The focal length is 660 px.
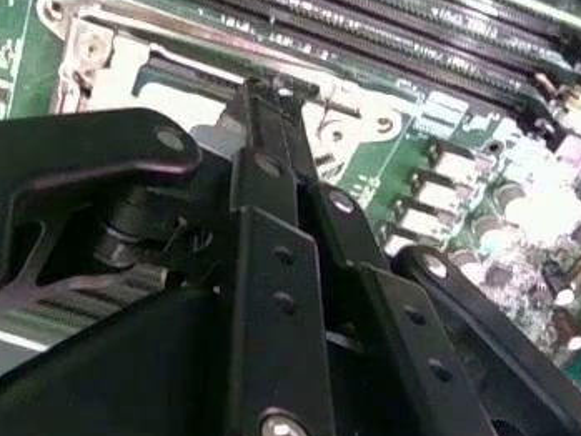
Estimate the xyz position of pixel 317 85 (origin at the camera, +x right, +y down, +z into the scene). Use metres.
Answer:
(0.007, -0.035, 0.175)

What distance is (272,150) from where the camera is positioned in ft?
0.45

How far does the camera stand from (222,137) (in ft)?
0.44

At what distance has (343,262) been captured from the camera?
10.7cm

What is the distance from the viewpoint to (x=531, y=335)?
23.6 cm

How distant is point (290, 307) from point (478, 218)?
0.13m

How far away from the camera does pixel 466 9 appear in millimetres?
163

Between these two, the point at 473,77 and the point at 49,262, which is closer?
the point at 49,262

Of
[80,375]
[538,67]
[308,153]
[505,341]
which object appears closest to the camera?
[80,375]

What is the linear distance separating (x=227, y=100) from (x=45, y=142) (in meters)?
0.08

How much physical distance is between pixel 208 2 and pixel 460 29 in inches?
2.50

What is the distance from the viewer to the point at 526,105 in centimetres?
17.5

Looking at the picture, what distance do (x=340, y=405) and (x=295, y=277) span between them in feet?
0.06

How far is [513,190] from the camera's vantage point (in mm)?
195

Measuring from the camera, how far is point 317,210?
12.2 centimetres

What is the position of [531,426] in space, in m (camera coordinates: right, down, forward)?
(0.035, 0.030, 0.104)

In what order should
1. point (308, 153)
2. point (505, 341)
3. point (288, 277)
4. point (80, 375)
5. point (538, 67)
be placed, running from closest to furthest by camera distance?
1. point (80, 375)
2. point (288, 277)
3. point (505, 341)
4. point (308, 153)
5. point (538, 67)

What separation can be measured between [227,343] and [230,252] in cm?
1.9

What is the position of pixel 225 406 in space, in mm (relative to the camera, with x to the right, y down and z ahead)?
(-7, 19, 66)

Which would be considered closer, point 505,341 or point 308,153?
point 505,341

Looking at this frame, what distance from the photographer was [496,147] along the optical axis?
0.625ft

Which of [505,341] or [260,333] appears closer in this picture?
[260,333]

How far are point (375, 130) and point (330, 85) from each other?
0.02 meters
